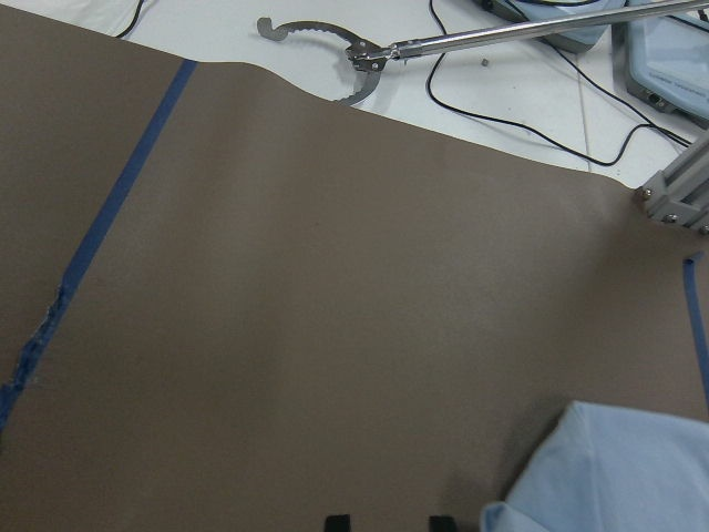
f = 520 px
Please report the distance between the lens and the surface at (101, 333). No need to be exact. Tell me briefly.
About 10 inches from the camera.
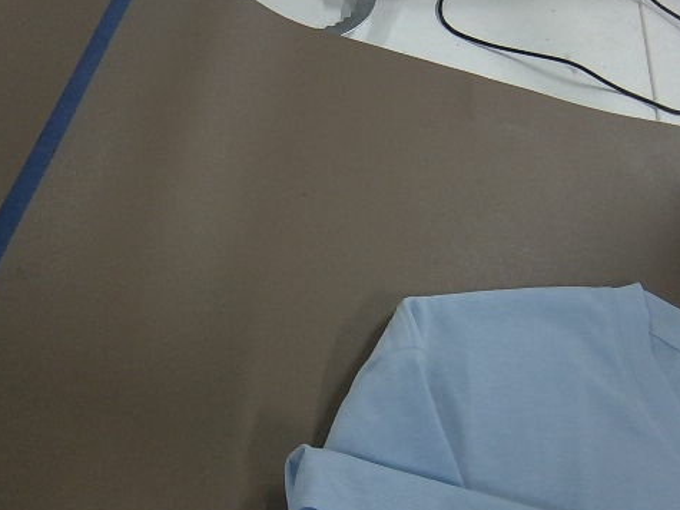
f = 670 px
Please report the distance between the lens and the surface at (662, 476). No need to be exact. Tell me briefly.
About 11 inches from the camera.
